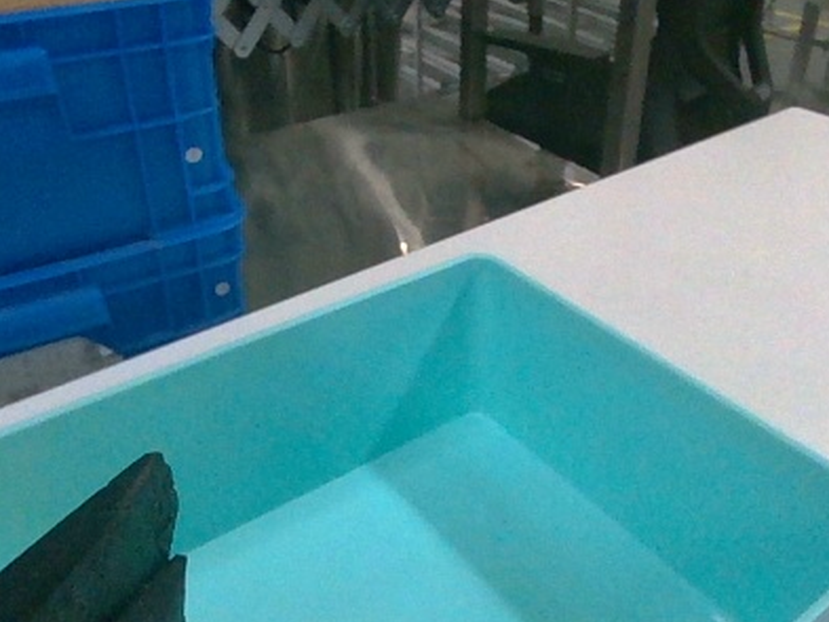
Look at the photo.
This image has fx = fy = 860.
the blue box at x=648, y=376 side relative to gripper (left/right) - Right.
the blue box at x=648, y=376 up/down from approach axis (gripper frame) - Down 15.5 cm.
